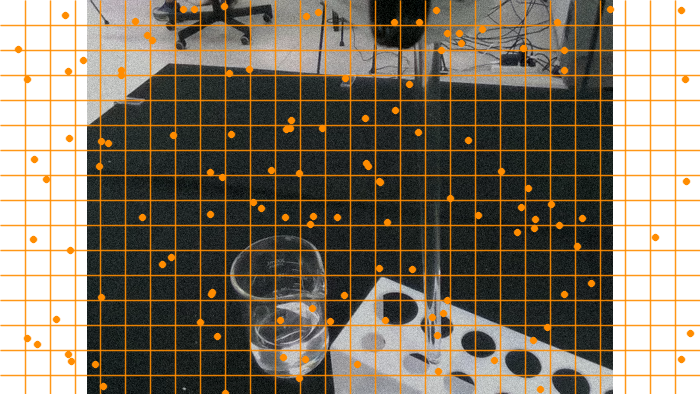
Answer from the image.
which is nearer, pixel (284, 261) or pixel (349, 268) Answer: pixel (284, 261)
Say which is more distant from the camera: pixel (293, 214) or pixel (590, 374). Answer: pixel (293, 214)
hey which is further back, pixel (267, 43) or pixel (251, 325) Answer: pixel (267, 43)
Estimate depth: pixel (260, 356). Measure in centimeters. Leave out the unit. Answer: 40.0
